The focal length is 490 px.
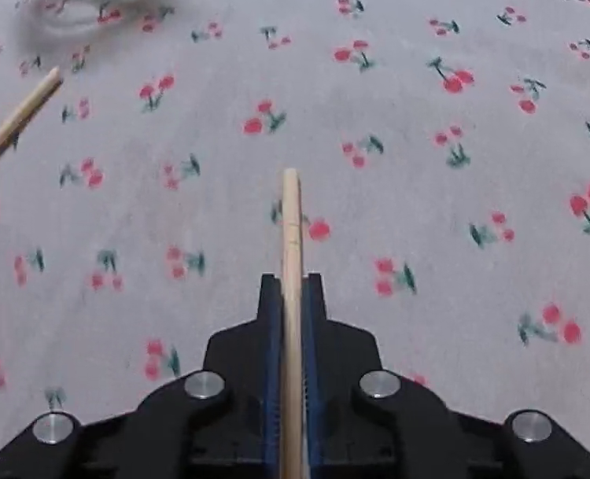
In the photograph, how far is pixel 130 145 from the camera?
16.5 cm

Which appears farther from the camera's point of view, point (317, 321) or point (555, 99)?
point (555, 99)

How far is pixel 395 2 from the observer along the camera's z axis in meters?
0.183

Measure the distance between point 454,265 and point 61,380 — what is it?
0.121 meters

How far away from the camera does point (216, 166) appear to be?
158mm

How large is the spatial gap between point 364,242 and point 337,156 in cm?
3.1

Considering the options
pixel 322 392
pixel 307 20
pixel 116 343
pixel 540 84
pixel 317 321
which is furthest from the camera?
pixel 307 20

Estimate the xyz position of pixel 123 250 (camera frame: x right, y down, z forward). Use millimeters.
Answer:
(-54, 4, 148)

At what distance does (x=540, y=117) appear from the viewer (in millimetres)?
151

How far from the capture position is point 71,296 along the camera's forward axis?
0.467 ft

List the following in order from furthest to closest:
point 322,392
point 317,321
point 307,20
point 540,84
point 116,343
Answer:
point 307,20 > point 540,84 > point 116,343 > point 317,321 > point 322,392

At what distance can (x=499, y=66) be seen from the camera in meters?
0.162

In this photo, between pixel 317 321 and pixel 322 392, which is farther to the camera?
pixel 317 321

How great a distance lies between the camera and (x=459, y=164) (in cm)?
14.8

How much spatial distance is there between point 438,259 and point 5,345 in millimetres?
139

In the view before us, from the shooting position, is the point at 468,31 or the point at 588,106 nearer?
the point at 588,106

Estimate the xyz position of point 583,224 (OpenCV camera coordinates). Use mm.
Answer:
(90, -2, 133)

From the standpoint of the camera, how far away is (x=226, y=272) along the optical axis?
0.464ft

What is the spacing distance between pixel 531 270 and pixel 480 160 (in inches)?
1.59

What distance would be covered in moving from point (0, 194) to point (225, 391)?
139 millimetres

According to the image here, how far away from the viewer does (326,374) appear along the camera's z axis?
8.4cm

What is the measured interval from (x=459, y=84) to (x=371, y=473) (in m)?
0.139

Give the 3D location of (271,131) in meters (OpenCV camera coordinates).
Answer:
(-0.008, -0.036, 0.161)
